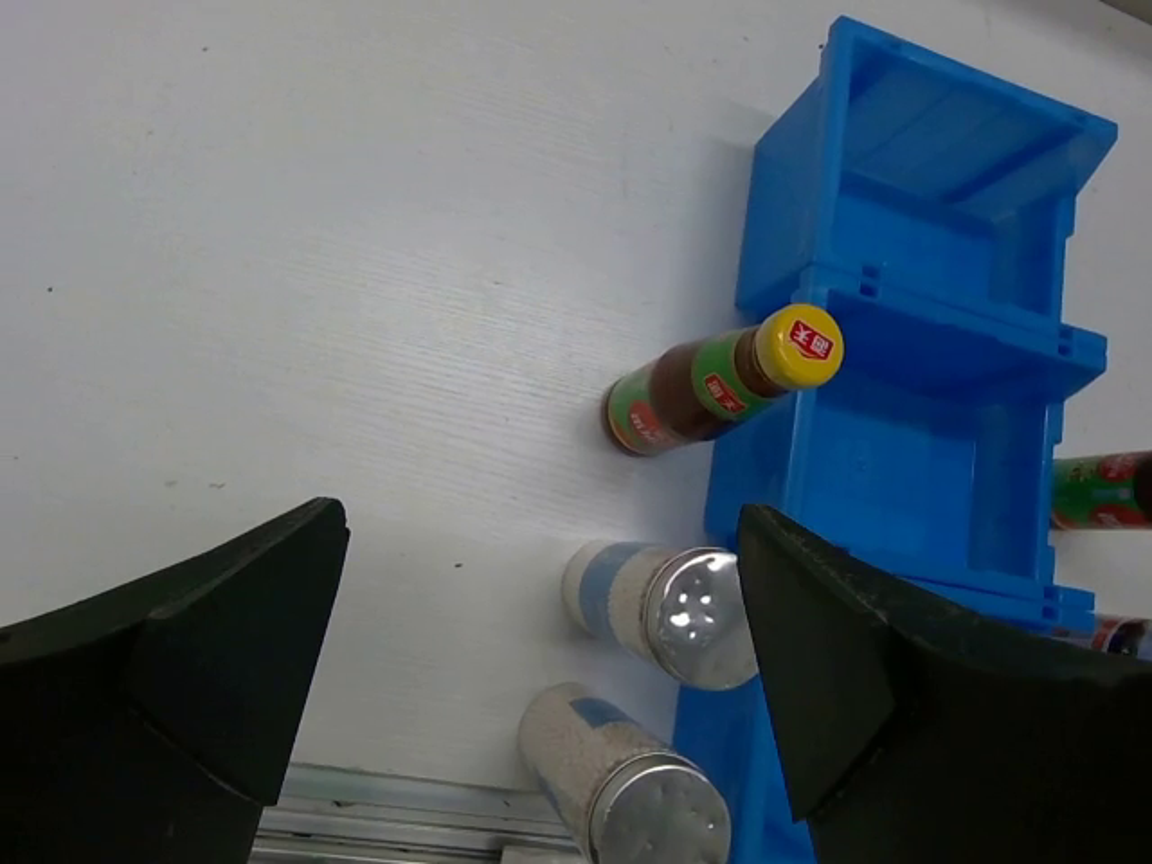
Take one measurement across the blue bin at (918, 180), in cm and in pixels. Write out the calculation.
Physical size ~ 21.6 cm
Edge pixels: (737, 296), (1106, 347)
Size in the image = sqrt((1106 - 737)**2 + (347 - 296)**2) = 373 px
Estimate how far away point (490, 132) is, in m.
0.448
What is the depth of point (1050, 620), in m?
0.382
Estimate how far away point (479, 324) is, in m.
0.432
